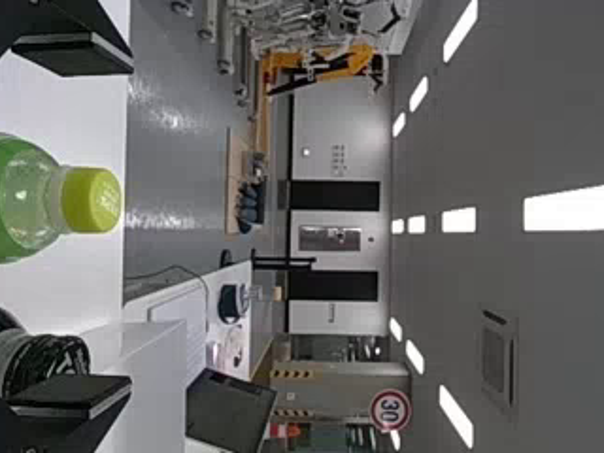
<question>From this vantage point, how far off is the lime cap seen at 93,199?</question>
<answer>Around 18.0 centimetres.</answer>
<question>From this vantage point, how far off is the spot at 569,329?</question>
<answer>Around 200.4 centimetres.</answer>
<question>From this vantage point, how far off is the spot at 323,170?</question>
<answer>Around 602.6 centimetres.</answer>
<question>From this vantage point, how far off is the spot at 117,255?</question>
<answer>Around 49.7 centimetres.</answer>
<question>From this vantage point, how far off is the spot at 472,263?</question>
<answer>Around 320.5 centimetres.</answer>
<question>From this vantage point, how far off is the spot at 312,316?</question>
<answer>Around 606.1 centimetres.</answer>
